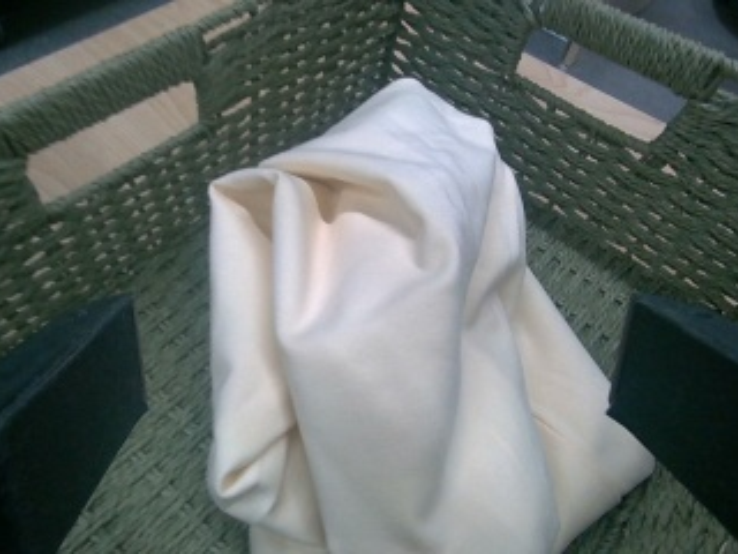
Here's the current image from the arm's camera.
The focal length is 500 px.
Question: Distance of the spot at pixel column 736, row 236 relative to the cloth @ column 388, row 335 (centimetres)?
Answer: The distance is about 20.2 centimetres.

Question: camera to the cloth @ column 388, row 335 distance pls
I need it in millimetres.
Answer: I'd estimate 152 millimetres.

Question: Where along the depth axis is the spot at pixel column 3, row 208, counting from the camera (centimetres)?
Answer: Roughly 17.4 centimetres.

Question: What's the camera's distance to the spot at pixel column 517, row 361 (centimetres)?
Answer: About 21.1 centimetres.

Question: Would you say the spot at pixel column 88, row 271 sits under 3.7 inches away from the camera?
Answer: no

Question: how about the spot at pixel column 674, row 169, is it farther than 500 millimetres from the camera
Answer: no

